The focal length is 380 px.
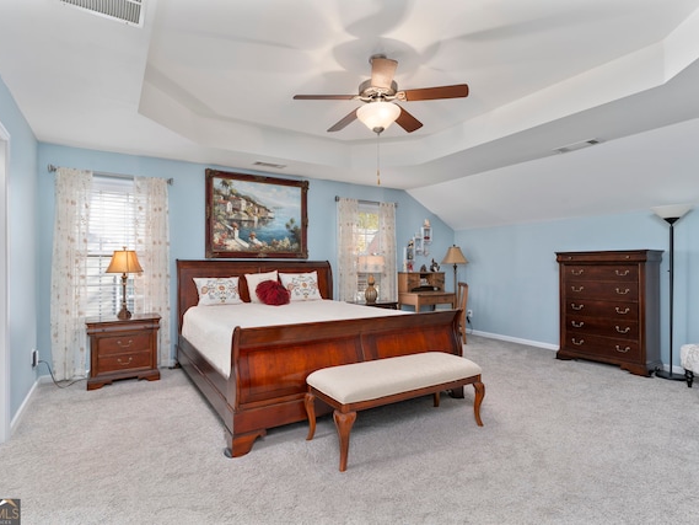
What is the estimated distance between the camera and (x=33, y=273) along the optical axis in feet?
11.8

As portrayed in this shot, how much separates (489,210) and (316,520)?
5.38 metres

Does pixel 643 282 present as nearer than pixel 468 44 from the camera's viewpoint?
No

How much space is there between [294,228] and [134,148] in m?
2.19

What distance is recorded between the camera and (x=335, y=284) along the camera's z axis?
5.80 m

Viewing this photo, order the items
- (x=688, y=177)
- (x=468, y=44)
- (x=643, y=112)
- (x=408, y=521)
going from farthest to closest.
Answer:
(x=688, y=177) → (x=643, y=112) → (x=468, y=44) → (x=408, y=521)

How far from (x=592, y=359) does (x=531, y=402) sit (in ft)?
6.17

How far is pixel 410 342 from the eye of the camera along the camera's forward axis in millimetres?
3402

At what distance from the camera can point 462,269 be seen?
7123 mm

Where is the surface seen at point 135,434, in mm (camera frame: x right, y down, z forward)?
(-1549, 1243, 2721)

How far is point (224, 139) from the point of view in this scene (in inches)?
169

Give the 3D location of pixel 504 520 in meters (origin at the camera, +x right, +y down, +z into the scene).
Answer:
(0.73, 1.23, 1.86)

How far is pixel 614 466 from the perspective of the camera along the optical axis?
237 cm

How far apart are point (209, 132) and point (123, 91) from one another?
1.38 metres

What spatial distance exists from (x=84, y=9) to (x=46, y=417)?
9.65 feet

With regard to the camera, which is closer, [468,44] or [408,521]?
[408,521]

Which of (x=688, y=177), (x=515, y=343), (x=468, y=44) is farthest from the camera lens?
(x=515, y=343)

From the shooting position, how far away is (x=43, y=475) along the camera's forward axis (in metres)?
2.16

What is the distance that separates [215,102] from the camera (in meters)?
3.70

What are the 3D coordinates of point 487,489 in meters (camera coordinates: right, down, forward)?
(0.74, 1.23, 2.10)

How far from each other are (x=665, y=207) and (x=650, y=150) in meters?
0.69

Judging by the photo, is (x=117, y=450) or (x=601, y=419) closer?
(x=117, y=450)

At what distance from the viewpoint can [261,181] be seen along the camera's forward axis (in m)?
5.22
